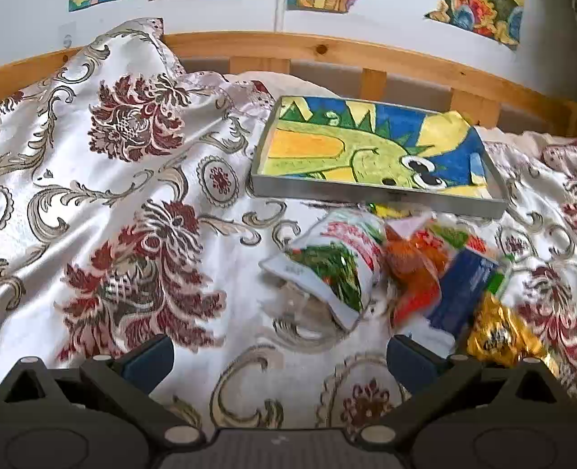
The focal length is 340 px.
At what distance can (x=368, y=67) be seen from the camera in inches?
22.88

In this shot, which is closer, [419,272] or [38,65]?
[419,272]

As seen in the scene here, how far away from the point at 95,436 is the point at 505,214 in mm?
508

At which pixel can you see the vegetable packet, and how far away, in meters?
(328, 268), 0.261 meters

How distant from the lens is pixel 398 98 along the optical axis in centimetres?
62.2

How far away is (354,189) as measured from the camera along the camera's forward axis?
0.407 meters

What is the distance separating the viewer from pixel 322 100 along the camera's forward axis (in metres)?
0.581

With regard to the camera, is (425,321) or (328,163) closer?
(425,321)

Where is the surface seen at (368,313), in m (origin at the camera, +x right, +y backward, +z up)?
(0.063, -0.251, -0.061)

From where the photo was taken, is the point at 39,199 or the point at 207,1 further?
the point at 207,1

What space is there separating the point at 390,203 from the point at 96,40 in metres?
0.526

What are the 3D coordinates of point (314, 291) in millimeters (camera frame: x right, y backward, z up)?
(19, -239, -41)

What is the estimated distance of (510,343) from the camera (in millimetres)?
210

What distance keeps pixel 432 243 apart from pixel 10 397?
0.994 feet

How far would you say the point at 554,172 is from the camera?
1.369ft

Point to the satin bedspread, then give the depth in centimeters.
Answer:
(75, 214), 30.1 centimeters

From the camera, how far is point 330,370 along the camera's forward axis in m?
0.199

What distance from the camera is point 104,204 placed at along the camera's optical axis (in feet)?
1.093

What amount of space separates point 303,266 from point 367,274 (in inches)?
2.35
